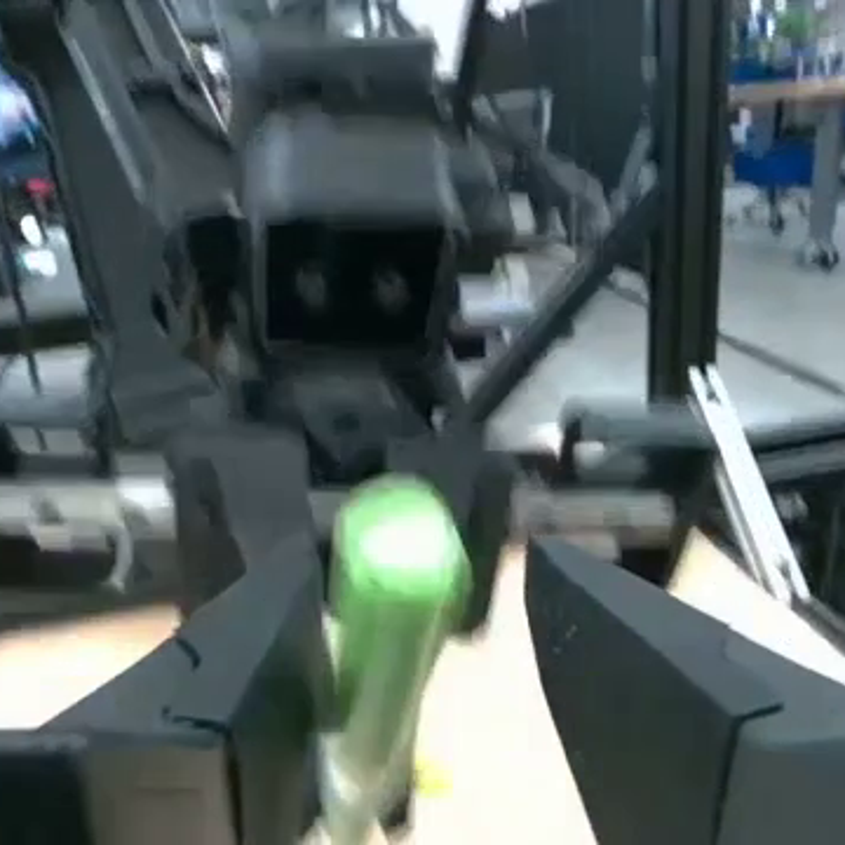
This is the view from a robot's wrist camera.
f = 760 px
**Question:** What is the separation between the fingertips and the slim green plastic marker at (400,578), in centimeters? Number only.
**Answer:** 3.0

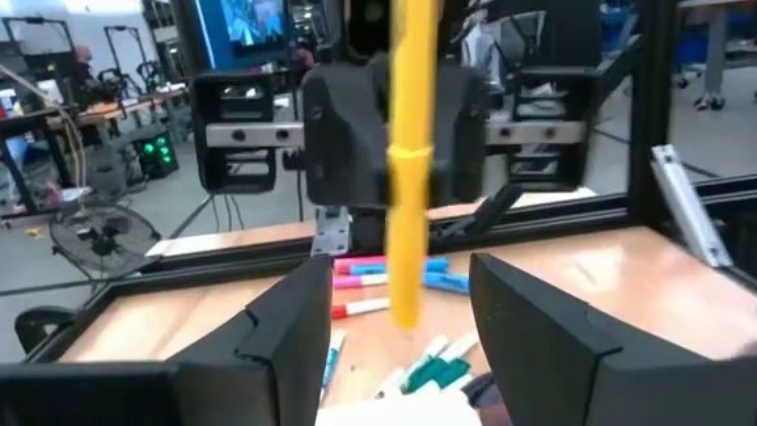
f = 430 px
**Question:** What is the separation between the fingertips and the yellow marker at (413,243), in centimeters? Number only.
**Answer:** 2.3

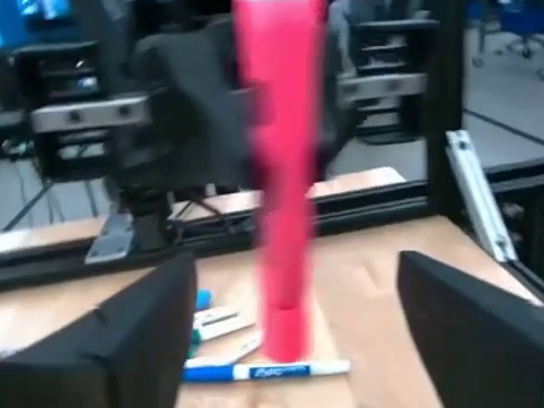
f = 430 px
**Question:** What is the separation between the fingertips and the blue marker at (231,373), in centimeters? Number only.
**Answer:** 26.0

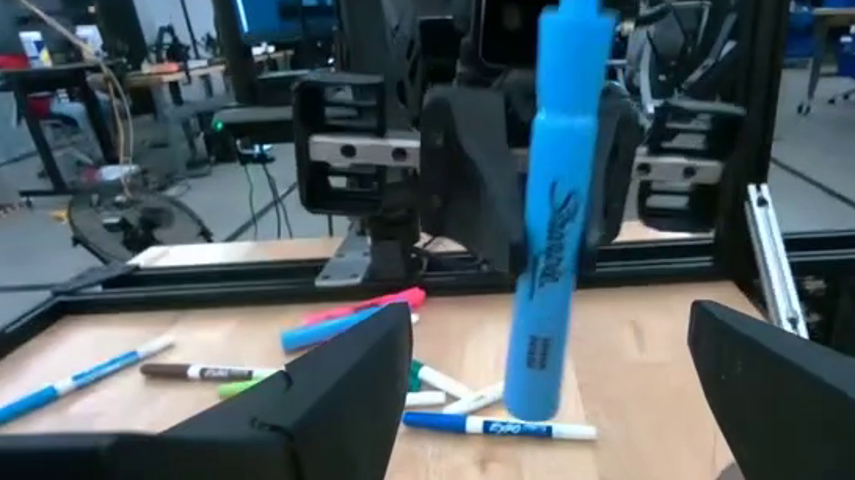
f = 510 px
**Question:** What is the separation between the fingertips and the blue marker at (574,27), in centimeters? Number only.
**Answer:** 6.6

